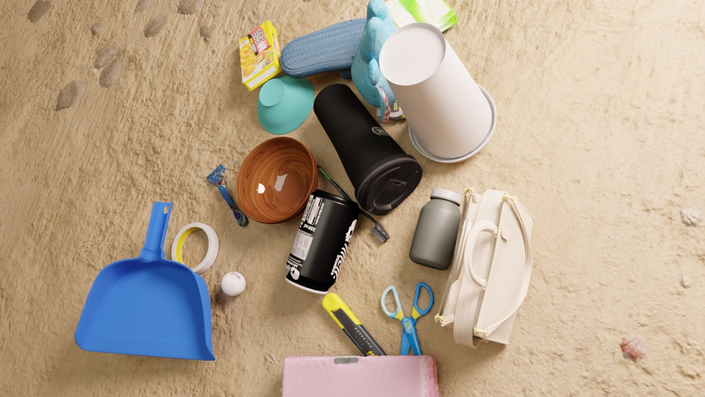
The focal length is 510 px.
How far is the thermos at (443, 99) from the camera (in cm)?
68.4
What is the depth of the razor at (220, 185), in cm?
92.1
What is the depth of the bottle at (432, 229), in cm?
71.9
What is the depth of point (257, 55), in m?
0.932
